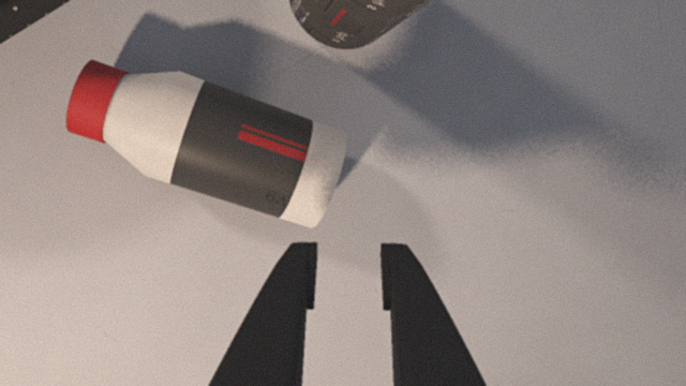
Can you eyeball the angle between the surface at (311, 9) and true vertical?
0°
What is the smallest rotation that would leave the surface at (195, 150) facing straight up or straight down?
15°
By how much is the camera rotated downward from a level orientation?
76°
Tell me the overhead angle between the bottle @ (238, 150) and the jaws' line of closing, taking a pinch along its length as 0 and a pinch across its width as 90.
19°
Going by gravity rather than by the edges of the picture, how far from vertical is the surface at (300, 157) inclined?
77°
